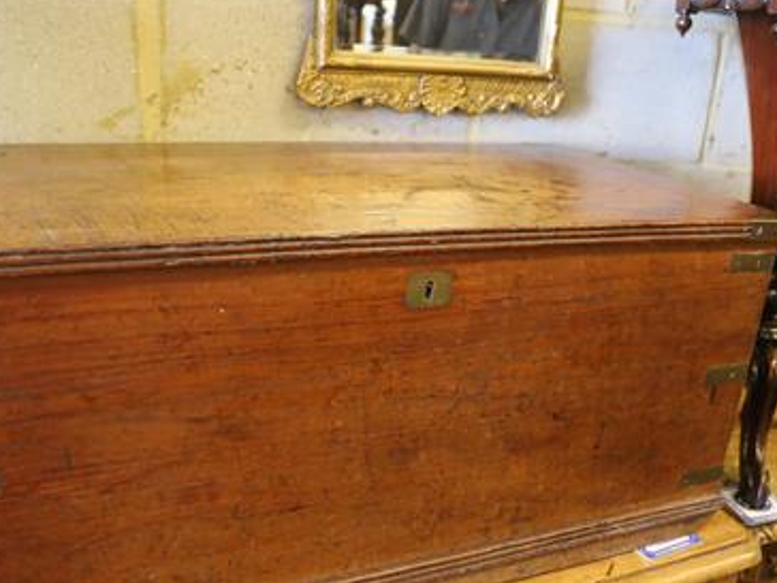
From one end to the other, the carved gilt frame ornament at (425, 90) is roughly 0.4 m.
